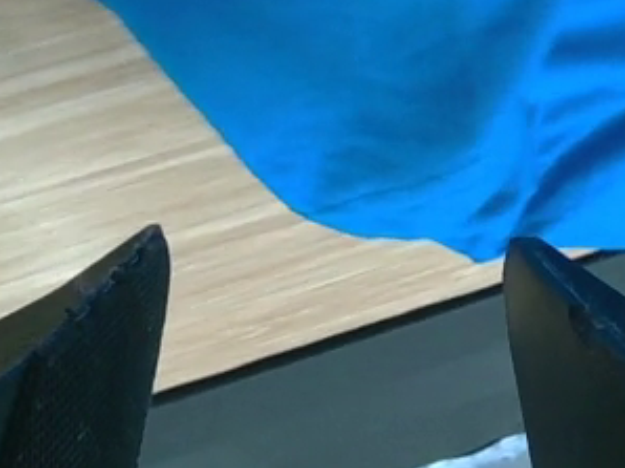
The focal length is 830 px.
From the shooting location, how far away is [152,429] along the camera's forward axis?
0.937 feet

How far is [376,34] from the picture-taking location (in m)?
0.161

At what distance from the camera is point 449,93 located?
167mm

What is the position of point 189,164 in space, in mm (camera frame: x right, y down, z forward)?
(-29, -17, 200)

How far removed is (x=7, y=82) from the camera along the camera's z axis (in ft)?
0.560

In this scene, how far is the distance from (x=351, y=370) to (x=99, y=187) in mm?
124

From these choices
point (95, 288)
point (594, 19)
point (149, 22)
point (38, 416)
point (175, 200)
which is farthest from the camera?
point (175, 200)

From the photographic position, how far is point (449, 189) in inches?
7.33

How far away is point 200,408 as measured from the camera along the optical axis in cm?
28.3

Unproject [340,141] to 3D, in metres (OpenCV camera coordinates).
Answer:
(0.006, -0.020, 0.179)

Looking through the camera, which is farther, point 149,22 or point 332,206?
point 332,206

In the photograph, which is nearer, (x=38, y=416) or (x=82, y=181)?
(x=38, y=416)

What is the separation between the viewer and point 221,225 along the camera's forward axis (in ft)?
0.722

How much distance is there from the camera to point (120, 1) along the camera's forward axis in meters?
0.148

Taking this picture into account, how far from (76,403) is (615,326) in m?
0.066

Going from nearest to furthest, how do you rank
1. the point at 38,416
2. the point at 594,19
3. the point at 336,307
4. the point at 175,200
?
the point at 38,416, the point at 594,19, the point at 175,200, the point at 336,307

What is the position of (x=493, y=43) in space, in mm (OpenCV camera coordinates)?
(36, -37, 157)

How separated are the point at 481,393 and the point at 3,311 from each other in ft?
0.598

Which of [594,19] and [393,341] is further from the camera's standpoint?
[393,341]

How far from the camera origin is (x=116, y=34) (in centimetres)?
16.8

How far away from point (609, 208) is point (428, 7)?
11.3cm

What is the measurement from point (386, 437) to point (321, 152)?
0.180m

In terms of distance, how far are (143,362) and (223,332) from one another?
12.1 centimetres
